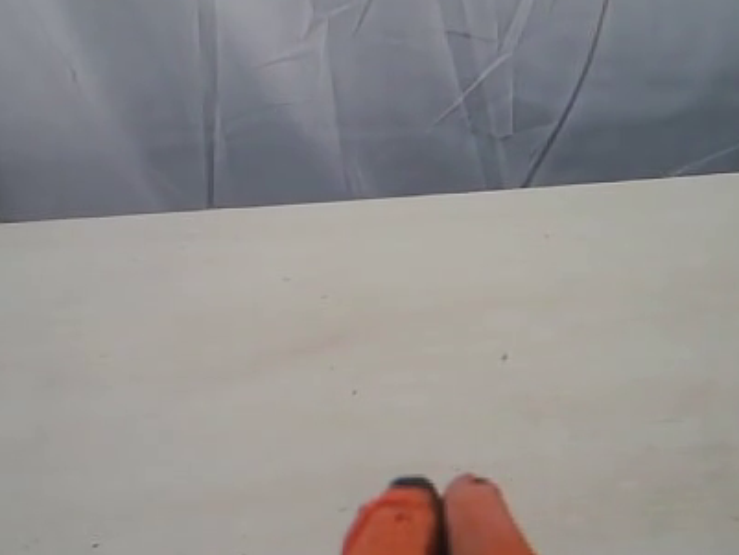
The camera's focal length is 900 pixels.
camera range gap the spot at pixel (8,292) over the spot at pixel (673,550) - 253 millimeters
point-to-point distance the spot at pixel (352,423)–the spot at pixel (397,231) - 219 millimeters
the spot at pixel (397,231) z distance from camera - 637 millimeters
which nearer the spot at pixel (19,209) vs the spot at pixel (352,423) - the spot at pixel (352,423)
